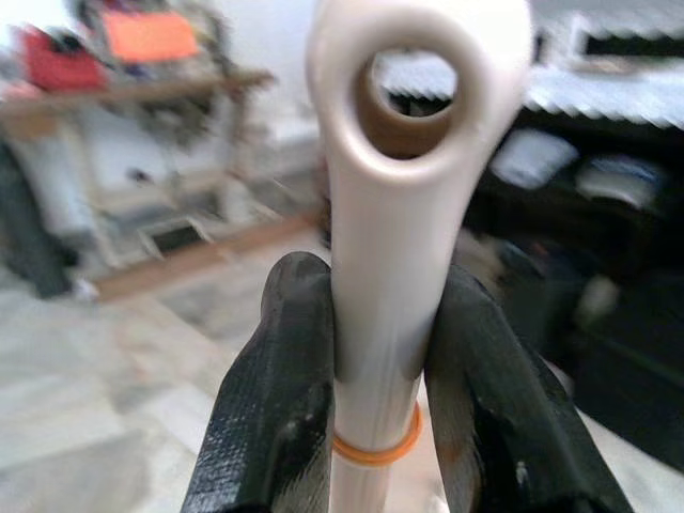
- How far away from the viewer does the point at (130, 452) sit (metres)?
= 1.007
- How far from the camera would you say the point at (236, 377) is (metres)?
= 0.069
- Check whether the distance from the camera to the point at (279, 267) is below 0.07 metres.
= No
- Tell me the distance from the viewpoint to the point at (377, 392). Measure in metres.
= 0.089
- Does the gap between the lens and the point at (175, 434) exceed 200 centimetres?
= No
